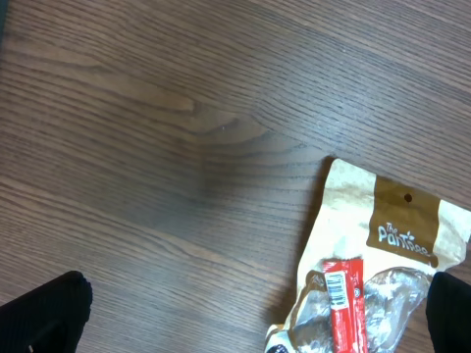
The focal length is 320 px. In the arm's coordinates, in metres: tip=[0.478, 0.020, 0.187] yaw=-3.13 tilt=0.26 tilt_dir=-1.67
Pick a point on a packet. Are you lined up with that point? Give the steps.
Packet: at (387, 225)
Spot straight below the gripper: (245, 172)
Gap right in the picture ≈ 0.119 m
Gap up in the picture ≈ -0.036 m
Picture right, in the arm's axes = (cos(yaw), sin(yaw)) = (cos(-3.13), sin(-3.13)) = (-1.000, -0.012)
Picture up, in the arm's axes = (-sin(yaw), cos(yaw)) = (0.012, -1.000)
Move = gap right * picture right + gap up * picture up = 0.119 * (-1.000, -0.012) + (-0.036) * (0.012, -1.000) = (-0.119, 0.035) m
Goal = tip + move = (0.478, 0.020) + (-0.119, 0.035) = (0.359, 0.055) m
Length of the move = sqrt((-0.119)^2 + 0.035^2) = 0.124 m
Lined up (within 0.02 m)? 0.124 >= 0.02, so no
